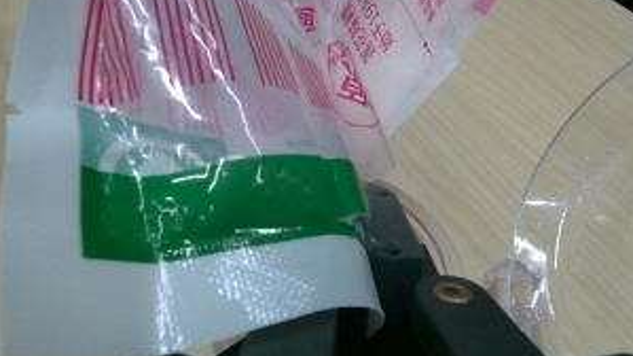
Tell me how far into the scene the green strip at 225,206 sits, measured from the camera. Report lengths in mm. The green strip at 225,206 sits about 80 millimetres away.
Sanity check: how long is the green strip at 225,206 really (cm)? 5 centimetres end to end.
